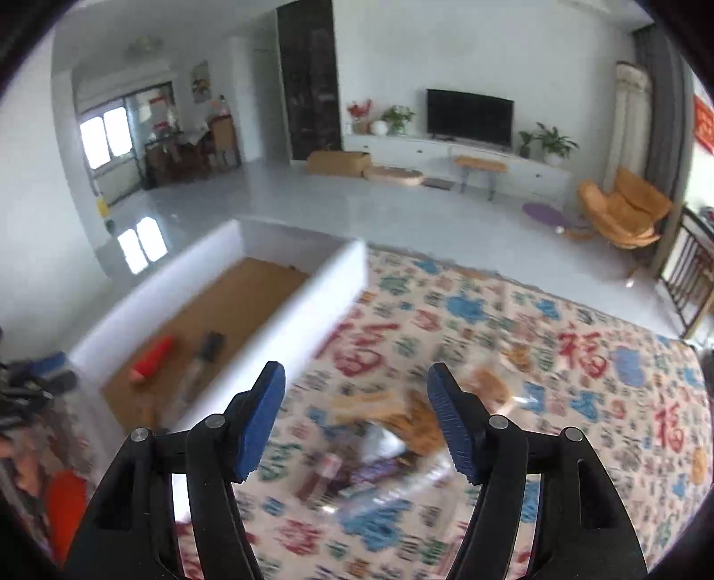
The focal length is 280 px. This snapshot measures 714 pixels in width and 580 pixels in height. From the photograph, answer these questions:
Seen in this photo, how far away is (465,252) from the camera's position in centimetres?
153.7

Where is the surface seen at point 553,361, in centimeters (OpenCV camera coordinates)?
(31.7, 10.4, 34.4)

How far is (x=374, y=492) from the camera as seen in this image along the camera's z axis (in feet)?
0.759

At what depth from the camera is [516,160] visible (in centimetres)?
194.8

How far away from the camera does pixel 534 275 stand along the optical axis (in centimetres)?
133.7

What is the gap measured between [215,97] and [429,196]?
380.3 cm

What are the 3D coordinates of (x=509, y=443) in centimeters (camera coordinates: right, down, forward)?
(4.3, 4.1, 5.9)

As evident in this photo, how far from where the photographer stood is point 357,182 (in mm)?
2528

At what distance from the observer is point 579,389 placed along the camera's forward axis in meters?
0.296

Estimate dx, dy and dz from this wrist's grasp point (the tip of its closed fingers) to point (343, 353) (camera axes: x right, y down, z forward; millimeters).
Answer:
(-15, 48, 267)

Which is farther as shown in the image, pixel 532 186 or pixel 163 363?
pixel 532 186

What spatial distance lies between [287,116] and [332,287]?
339.8 centimetres

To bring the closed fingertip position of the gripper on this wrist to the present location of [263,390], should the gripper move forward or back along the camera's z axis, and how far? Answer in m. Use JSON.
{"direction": "back", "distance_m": 0.041}

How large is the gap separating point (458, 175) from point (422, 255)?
222.4cm

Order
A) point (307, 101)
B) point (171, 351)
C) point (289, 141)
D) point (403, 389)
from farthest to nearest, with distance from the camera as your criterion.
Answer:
point (289, 141) > point (307, 101) > point (171, 351) > point (403, 389)

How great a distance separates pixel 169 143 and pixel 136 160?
0.933 m

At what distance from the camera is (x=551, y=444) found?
5.9 cm

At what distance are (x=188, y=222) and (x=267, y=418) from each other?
275.3 centimetres

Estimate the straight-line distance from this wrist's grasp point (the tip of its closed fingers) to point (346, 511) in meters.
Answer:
0.205

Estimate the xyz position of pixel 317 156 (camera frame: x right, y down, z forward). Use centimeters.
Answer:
(-38.2, -148.6, 266.1)

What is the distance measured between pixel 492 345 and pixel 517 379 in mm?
69

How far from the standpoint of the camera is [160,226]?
226.3 centimetres

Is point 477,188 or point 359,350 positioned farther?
point 477,188

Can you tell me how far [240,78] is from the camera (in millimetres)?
2904

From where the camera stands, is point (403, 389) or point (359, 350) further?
point (359, 350)

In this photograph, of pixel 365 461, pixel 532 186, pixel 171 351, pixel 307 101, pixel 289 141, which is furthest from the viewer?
pixel 289 141

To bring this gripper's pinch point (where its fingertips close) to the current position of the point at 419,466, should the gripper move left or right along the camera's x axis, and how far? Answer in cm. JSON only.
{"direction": "right", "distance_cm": 7.4}
